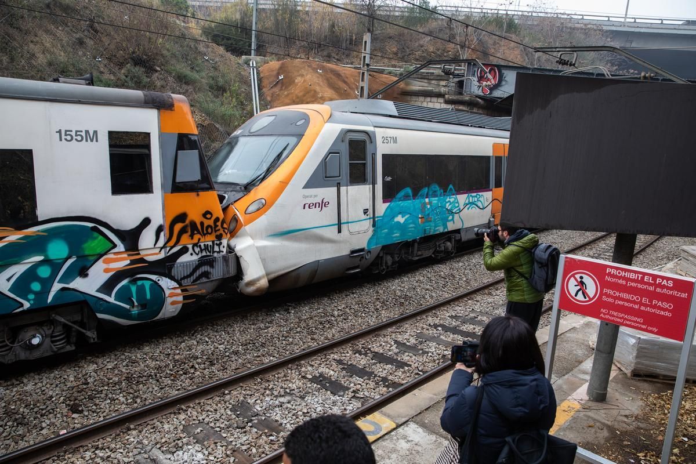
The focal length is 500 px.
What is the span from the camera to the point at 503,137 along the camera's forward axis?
12977 mm

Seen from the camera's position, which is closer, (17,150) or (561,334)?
(17,150)

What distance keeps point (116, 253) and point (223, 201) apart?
77.3 inches

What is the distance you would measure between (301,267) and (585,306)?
471 centimetres

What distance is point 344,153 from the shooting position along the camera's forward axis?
27.3ft

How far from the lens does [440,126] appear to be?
10.6 m

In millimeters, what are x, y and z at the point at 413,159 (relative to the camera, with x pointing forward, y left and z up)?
(9766, -1283, 1419)

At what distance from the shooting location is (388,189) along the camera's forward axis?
9.24m

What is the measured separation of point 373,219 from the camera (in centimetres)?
897

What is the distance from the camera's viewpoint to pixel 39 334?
5.37 metres

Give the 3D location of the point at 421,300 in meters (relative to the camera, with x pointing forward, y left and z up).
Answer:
(8.80, -1.29, -1.20)

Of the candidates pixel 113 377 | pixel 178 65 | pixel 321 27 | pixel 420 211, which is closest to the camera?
pixel 113 377

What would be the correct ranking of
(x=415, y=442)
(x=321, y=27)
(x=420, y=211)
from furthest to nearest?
1. (x=321, y=27)
2. (x=420, y=211)
3. (x=415, y=442)

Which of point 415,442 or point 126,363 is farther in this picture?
point 126,363

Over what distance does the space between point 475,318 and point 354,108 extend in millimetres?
4542

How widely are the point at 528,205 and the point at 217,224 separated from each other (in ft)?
13.4

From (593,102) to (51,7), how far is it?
19793 mm

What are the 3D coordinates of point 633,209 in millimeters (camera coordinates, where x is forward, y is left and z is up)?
(3953, -2249, 181)

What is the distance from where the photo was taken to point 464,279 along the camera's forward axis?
33.4ft

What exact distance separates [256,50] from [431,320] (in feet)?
84.4

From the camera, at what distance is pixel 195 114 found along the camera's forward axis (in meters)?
17.5

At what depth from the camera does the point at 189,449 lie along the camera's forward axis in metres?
4.29

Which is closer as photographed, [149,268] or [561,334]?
[149,268]
